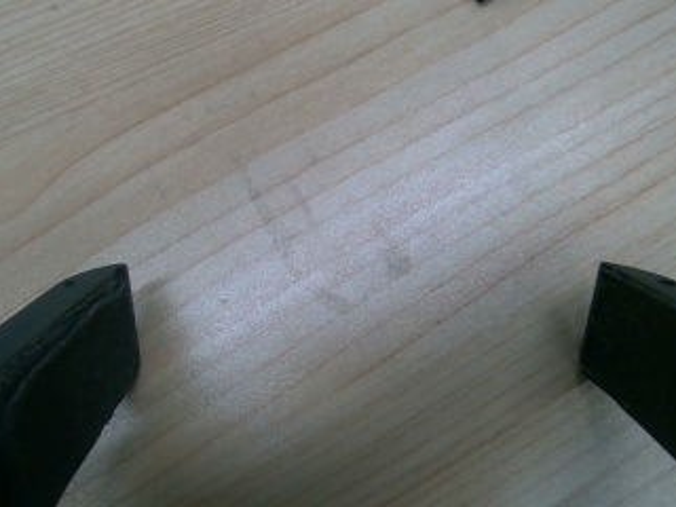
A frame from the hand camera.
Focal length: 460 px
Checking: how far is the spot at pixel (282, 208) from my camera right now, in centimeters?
The depth is 10.7 cm.
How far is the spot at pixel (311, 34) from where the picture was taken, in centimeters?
Roughly 11.8 cm.
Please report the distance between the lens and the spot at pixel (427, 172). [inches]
Depth: 4.4 in.
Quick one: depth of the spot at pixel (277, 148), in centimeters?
Somewhere near 11.1 cm.
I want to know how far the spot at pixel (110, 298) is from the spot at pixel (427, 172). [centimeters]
Looks like 7.5 cm.
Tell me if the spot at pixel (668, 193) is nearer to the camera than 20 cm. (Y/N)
Y
